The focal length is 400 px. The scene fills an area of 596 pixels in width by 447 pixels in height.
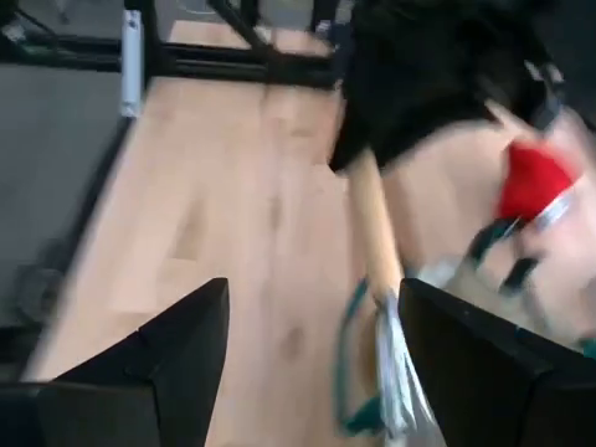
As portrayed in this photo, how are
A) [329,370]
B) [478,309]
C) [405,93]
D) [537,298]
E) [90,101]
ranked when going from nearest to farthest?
[478,309], [405,93], [329,370], [537,298], [90,101]

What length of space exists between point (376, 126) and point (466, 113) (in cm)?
4.6

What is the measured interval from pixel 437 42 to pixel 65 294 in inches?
16.92

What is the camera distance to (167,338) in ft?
0.23

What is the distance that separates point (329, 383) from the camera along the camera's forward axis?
1.307 ft

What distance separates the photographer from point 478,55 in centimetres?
17.4

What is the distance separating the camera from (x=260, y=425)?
0.37 m

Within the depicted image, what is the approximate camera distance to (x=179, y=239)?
482 mm

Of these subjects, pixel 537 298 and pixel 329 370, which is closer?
pixel 329 370

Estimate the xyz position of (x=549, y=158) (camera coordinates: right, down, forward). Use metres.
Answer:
(0.323, -0.084, 0.526)

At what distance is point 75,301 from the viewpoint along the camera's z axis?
0.42 metres

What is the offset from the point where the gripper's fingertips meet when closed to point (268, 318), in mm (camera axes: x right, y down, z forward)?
(-38, 84, 323)

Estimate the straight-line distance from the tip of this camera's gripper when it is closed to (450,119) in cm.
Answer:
13.9

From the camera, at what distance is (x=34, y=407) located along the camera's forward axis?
0.110 ft

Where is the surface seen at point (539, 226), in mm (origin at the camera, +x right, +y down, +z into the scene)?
(318, 4, 540)

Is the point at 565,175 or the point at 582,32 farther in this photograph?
the point at 565,175

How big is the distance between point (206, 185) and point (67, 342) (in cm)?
24.7

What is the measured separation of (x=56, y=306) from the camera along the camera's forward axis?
407mm

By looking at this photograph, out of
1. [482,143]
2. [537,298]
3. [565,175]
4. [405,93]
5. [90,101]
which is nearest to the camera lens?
[405,93]

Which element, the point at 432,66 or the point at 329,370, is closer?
the point at 432,66

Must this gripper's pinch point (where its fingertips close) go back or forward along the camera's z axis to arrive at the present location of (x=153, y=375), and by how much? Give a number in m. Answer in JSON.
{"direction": "back", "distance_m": 0.052}

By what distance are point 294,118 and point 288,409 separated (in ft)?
1.39

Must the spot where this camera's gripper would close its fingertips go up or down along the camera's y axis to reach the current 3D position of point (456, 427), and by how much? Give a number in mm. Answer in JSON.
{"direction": "down", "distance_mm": 22}

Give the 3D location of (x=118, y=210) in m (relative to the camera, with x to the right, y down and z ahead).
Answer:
(-0.227, -0.016, 0.499)

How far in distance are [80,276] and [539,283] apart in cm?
53.5

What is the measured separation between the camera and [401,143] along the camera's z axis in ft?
0.72

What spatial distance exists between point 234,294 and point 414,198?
27.7 centimetres
